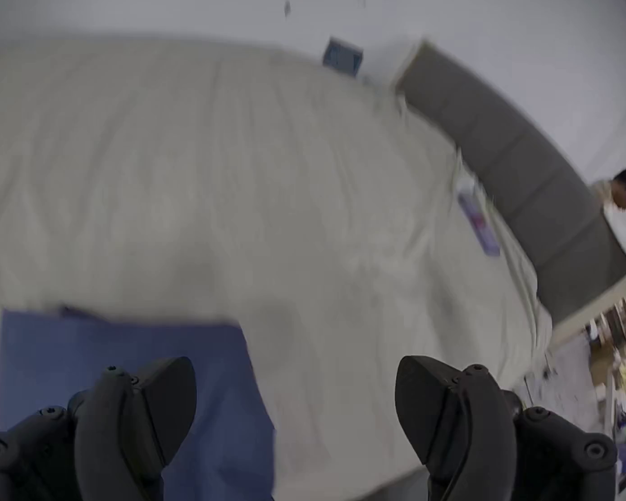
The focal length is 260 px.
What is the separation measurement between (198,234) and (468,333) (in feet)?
1.39

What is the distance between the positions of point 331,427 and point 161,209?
11.16 inches

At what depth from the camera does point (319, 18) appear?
735 millimetres

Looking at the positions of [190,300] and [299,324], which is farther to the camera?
[299,324]

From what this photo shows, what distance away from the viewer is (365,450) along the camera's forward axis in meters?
0.20

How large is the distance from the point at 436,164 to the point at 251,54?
656 millimetres

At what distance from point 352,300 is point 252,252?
0.13 meters

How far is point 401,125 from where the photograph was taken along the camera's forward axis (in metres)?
0.73

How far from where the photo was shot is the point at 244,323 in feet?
0.74

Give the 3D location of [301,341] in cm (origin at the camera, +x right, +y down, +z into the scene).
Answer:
(-1.1, 9.0, 24.2)

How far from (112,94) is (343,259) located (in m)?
0.47

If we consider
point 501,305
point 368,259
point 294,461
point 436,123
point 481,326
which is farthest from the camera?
point 436,123

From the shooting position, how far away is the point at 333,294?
0.950ft

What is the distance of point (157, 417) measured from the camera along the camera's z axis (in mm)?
64

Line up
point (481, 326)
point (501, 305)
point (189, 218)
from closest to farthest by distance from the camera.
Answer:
point (189, 218) < point (481, 326) < point (501, 305)

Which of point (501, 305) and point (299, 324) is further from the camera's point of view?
point (501, 305)

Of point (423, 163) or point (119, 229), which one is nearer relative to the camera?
point (119, 229)

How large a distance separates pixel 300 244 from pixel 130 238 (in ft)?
0.63

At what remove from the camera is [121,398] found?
52mm

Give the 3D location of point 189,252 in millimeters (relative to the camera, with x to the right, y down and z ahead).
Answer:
(-123, 3, 236)

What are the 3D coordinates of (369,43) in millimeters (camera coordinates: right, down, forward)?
(265, -902, 866)

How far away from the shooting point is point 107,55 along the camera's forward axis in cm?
35.2

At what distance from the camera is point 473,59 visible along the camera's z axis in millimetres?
961
